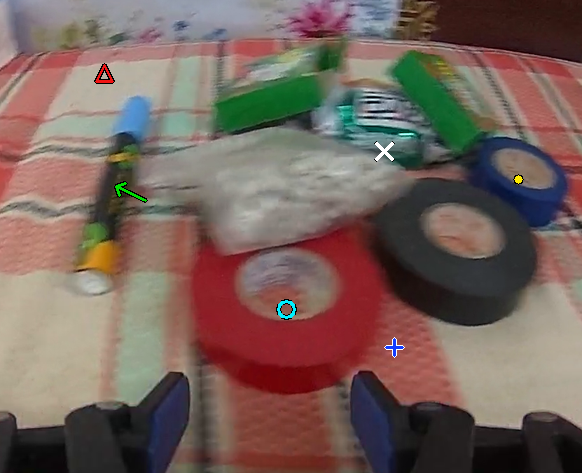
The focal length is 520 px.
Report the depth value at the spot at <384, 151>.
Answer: About 0.28 metres
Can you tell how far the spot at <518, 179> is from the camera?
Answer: About 0.26 metres
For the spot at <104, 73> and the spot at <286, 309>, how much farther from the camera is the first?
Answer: About 0.15 metres
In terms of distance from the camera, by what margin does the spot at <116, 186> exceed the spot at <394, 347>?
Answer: About 0.04 metres
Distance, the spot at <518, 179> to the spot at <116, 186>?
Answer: About 0.20 metres
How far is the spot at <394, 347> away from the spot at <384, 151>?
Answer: About 0.12 metres
